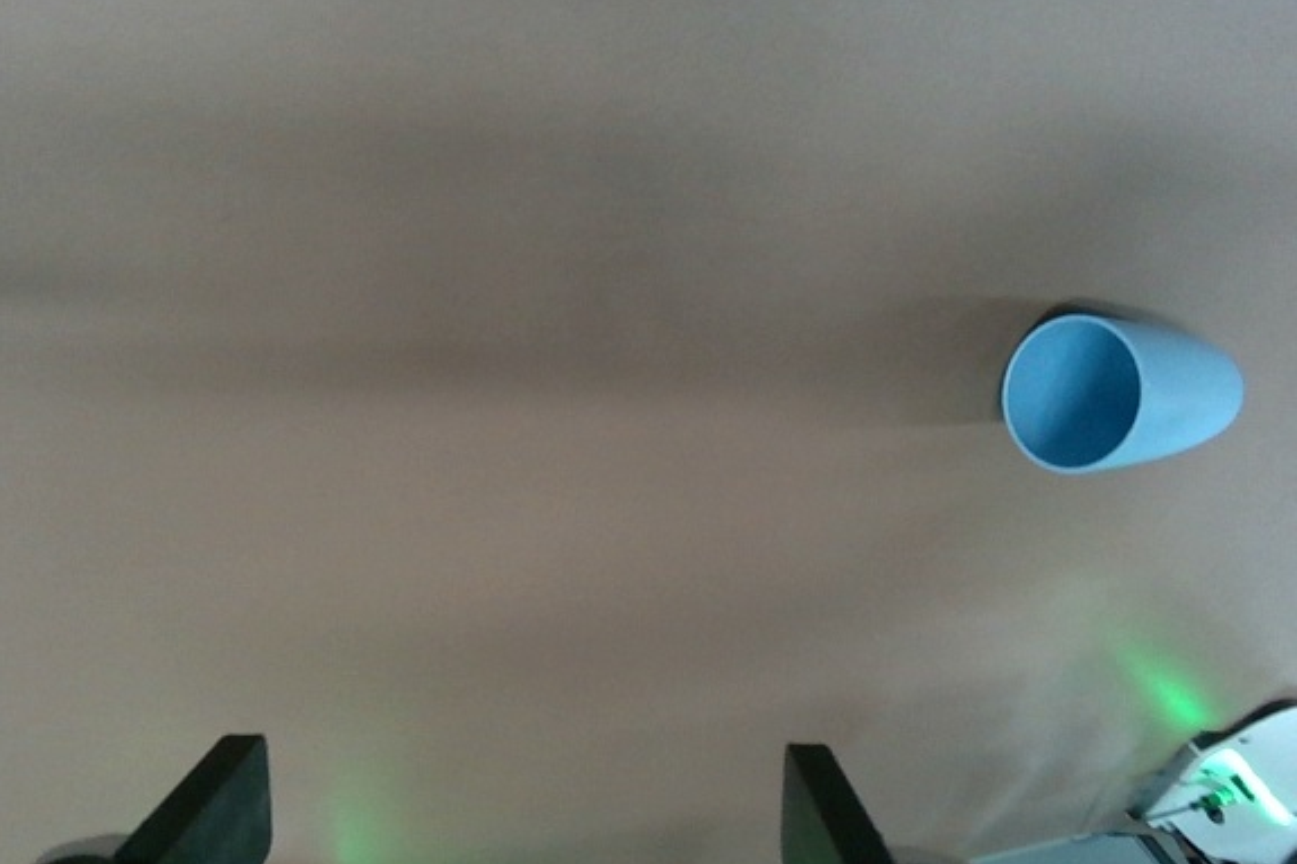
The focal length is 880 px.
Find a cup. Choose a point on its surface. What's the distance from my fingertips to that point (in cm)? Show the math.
Where the fingertips would meet: at (527, 791), depth ≈ 16.4 cm
Cup: at (1104, 393), depth ≈ 45.6 cm
Forward = object depth - fingertip depth = 45.6 - 16.4 = 29.2 cm
Right of the fingertips ≈ 28.4 cm
Down from the fingertips ≈ -9.8 cm
Distance = √(forward² + right² + down²) = √(29.2² + 28.4² + (-9.8)²) = 41.9 cm
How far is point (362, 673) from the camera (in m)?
0.472
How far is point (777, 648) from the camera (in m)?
0.570
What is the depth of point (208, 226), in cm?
30.5
